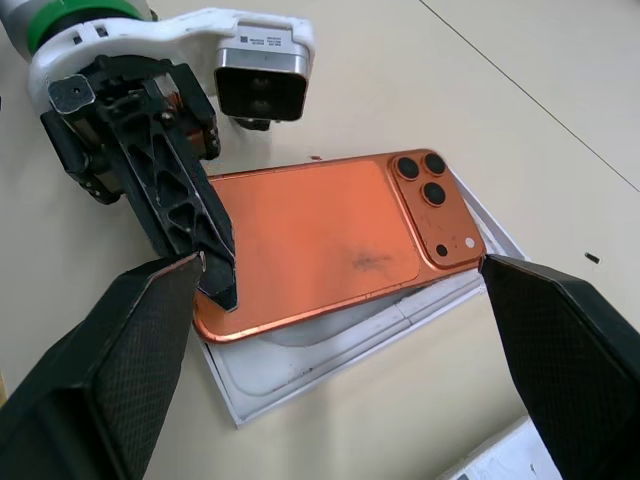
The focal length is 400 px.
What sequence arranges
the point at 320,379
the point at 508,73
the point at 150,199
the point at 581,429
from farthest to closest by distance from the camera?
1. the point at 508,73
2. the point at 320,379
3. the point at 150,199
4. the point at 581,429

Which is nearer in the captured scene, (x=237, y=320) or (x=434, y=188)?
(x=237, y=320)

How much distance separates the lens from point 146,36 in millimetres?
145

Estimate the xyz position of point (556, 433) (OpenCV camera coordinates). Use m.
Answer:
(0.043, 0.035, 0.070)

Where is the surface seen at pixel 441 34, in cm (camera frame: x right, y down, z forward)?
(11.5, -18.7, 35.7)

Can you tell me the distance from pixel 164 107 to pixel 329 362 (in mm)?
130

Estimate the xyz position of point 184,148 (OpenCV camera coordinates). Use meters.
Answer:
(-0.044, -0.031, 0.134)

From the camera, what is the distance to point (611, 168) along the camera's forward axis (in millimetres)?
302

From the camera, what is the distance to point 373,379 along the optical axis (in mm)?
187

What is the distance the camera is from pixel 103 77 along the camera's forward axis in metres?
0.14

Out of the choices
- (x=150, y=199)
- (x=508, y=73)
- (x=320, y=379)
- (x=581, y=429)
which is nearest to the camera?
(x=581, y=429)

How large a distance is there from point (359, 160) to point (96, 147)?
4.90 inches

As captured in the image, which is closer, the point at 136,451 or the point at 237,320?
the point at 136,451

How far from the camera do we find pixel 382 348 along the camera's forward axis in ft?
0.63

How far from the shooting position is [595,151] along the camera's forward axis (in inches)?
12.23

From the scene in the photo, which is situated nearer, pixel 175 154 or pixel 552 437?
pixel 552 437

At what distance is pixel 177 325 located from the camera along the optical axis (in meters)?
0.09

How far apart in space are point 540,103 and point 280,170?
0.893 feet

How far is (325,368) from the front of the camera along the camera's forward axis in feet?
0.61

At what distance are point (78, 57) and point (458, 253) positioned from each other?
18.4cm

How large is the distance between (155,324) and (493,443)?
0.16 metres

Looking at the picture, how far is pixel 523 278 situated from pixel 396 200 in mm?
129

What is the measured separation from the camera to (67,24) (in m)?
0.15
